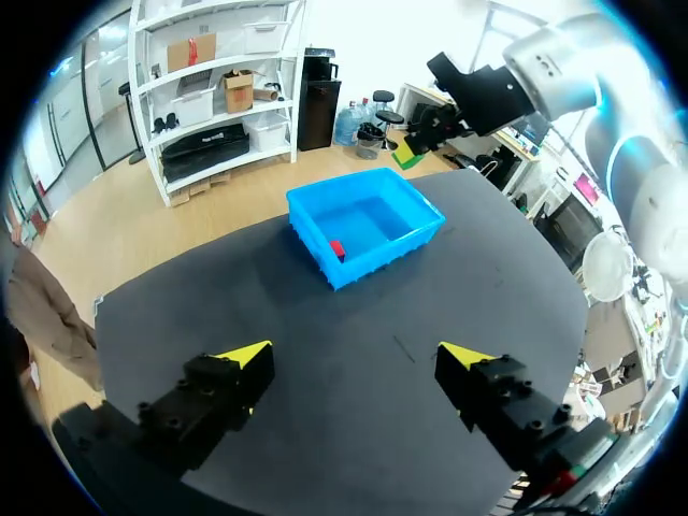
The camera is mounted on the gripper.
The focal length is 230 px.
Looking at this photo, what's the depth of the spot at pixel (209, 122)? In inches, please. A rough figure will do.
40

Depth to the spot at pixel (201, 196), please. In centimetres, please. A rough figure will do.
137

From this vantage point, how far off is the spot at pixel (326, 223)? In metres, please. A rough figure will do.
0.40

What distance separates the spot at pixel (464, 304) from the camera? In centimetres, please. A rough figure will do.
36

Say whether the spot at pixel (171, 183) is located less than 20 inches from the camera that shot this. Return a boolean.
False

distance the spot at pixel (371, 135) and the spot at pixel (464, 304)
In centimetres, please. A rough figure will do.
185

